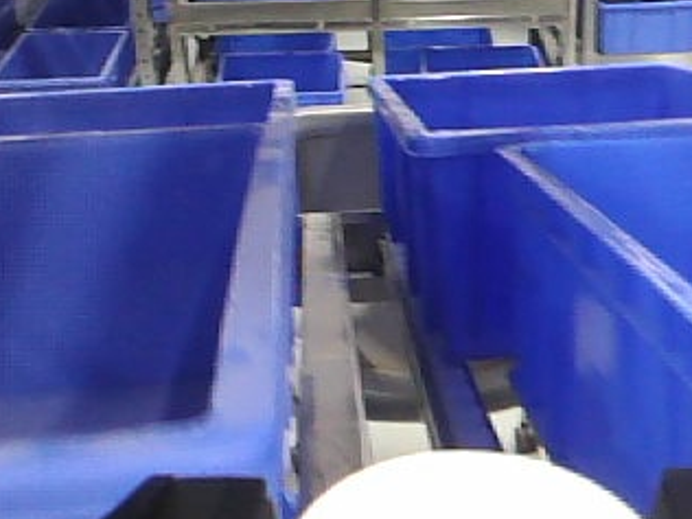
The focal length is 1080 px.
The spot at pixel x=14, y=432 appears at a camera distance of 70 cm.
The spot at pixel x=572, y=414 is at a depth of 57 cm.
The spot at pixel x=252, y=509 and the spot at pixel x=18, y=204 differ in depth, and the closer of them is the spot at pixel x=252, y=509.
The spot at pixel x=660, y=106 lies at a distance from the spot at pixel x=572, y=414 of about 68 cm.
